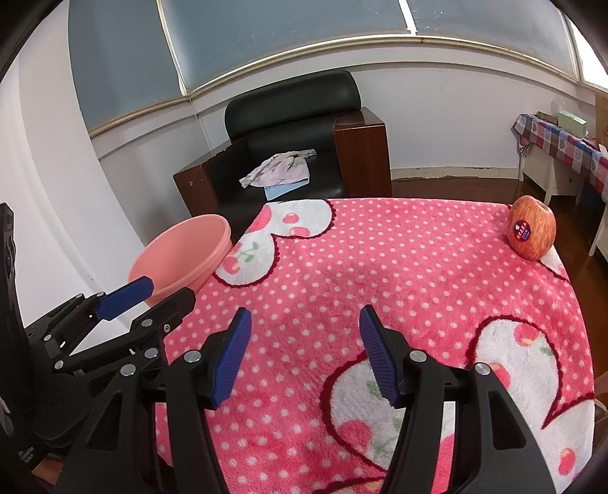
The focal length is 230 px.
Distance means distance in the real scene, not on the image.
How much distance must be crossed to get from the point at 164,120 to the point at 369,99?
51.26 inches

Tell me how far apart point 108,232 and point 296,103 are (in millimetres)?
1142

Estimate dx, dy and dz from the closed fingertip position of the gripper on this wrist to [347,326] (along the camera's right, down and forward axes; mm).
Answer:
(42, 40, 94)

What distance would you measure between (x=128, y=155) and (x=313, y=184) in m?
1.044

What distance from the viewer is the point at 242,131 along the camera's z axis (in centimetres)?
124.5

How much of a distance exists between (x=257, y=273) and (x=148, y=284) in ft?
0.560

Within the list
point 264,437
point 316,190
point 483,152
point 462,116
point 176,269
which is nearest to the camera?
point 264,437

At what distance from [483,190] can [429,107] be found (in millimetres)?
647

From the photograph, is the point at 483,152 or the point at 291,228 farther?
the point at 483,152

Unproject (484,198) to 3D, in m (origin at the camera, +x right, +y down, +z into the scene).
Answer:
(1.131, -0.324, 1.128)

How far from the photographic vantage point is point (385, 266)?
272 mm

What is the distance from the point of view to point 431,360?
7.1cm

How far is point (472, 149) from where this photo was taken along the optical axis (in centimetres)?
121.1

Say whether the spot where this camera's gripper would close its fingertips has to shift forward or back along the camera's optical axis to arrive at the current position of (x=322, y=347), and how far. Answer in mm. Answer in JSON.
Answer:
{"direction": "forward", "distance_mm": 83}

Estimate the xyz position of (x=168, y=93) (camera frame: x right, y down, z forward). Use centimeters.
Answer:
(-94.3, -108.5, 113.8)

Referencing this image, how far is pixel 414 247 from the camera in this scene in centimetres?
28.2

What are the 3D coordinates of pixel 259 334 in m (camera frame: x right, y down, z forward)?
(-0.049, 0.092, 0.242)

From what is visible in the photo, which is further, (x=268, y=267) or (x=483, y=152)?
(x=483, y=152)

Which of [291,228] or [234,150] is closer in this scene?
[291,228]

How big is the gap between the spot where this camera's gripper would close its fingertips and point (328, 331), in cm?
10.9

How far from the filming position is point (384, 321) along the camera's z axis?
0.715ft

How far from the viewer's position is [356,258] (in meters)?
0.298

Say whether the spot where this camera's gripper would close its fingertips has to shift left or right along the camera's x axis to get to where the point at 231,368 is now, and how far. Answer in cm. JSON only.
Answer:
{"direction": "left", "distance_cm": 3.1}

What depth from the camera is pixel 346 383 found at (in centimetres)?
17.7

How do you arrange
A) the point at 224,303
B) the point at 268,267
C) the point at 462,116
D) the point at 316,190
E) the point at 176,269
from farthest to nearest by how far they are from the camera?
the point at 462,116, the point at 316,190, the point at 176,269, the point at 268,267, the point at 224,303

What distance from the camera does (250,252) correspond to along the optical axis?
362 millimetres

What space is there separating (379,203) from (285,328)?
0.246 metres
